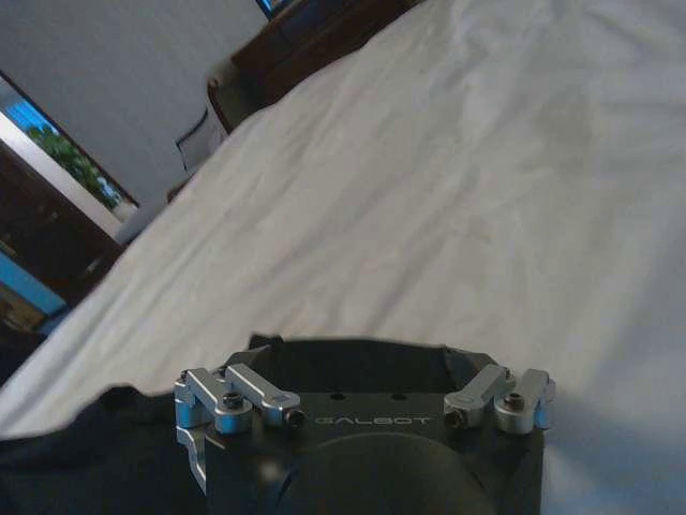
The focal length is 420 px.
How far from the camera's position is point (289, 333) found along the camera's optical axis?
0.347 meters

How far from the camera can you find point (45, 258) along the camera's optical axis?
13.790ft

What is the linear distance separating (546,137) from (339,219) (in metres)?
0.204

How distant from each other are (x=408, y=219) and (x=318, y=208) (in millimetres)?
140

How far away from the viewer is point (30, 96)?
147.03 inches

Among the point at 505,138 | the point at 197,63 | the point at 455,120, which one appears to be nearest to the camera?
the point at 505,138

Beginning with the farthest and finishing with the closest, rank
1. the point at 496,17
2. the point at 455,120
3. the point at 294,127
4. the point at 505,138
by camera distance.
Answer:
1. the point at 294,127
2. the point at 496,17
3. the point at 455,120
4. the point at 505,138

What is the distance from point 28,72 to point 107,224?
175.1cm

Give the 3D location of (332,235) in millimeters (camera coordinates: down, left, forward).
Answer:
(-25, 6, 423)

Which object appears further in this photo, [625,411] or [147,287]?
[147,287]

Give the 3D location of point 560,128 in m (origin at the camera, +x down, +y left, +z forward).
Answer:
(-0.104, -0.174, 0.329)

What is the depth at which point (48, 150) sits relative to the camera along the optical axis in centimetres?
466.8

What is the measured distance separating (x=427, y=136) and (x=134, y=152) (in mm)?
4098

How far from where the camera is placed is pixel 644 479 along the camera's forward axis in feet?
0.475

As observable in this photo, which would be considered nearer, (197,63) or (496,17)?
(496,17)

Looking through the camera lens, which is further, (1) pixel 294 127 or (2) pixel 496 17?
(1) pixel 294 127

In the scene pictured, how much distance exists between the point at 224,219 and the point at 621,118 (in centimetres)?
55.7

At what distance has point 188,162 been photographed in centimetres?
376.3

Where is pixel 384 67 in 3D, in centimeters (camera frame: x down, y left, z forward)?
(-38.8, -9.1, 84.2)

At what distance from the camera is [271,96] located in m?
2.929

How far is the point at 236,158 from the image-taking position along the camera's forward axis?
1.176 meters

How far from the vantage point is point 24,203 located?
4.177 meters
